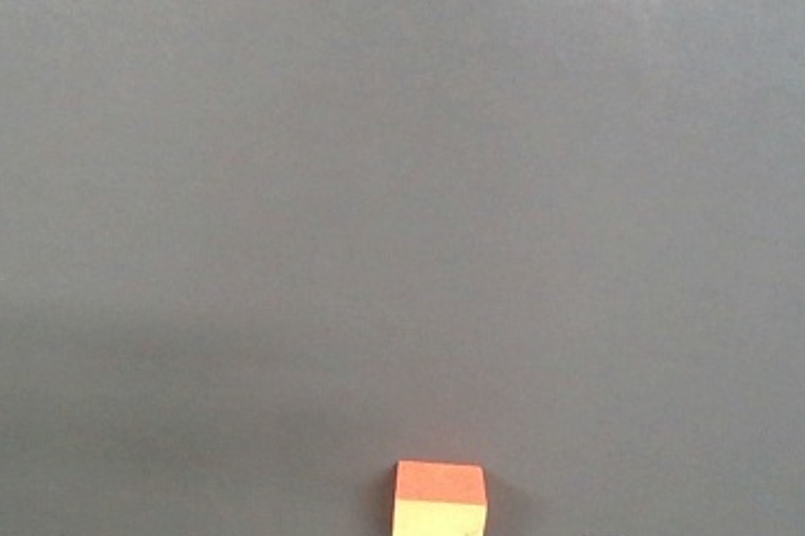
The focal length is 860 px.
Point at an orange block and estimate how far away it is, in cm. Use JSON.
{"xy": [439, 497], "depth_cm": 57.0}
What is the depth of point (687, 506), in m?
0.610
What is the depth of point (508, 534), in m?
0.624
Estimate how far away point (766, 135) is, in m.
0.558
